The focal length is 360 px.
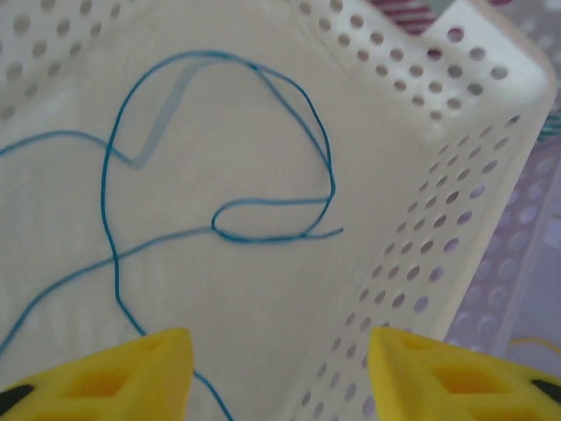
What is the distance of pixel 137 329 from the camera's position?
0.18 m

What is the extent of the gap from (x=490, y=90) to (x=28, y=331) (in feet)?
0.85

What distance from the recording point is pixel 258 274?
196mm

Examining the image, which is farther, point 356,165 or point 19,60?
point 356,165

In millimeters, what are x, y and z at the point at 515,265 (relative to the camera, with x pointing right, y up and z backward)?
(100, -23, -151)

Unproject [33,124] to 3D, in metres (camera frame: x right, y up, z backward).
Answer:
(-0.124, 0.043, -0.176)

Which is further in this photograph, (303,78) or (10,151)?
(303,78)

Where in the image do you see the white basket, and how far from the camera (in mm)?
(445, 102), 209 mm

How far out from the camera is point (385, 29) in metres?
0.19

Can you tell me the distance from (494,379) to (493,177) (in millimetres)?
118

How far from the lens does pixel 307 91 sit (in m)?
0.22

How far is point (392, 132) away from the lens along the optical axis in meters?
0.23

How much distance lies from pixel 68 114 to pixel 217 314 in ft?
0.43

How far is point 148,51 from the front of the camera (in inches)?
7.90

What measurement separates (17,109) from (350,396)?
20.0 cm

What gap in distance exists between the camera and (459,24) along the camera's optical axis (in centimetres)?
17.1

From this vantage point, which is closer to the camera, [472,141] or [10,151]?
[10,151]

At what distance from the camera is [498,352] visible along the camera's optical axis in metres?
0.14
